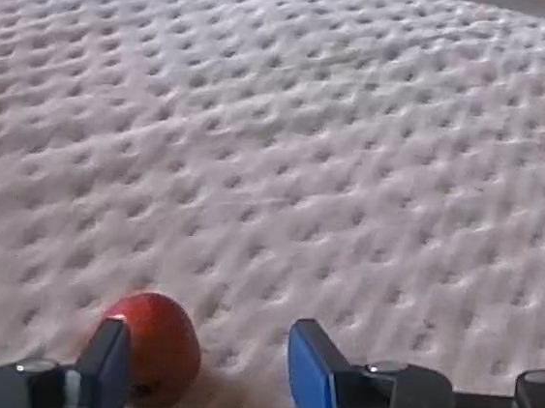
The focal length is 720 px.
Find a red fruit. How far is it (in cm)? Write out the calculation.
Position in the image: (166, 353)
Edge pixels: (140, 292), (174, 401)
Span in the image = √((174 - 140)² + (401 - 292)²) = 114 px
Actual span ≈ 3.2 cm
Depth = focal length · actual span / span in the image = 720 · 3.2 / 114 = 20.2 cm
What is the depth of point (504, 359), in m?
0.200
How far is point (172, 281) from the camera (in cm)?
23.7
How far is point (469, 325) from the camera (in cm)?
21.3
